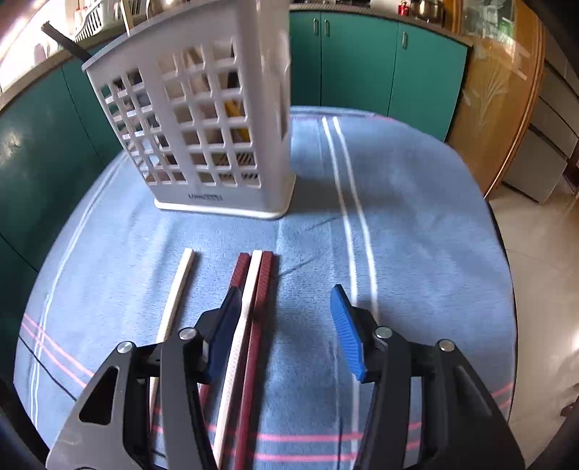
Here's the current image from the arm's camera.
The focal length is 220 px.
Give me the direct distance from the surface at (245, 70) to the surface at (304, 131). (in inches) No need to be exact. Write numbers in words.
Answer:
Seven inches.
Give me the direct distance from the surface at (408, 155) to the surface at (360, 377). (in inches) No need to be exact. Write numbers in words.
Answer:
Nine inches.
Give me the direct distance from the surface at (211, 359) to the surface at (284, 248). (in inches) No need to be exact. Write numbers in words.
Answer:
Four inches.
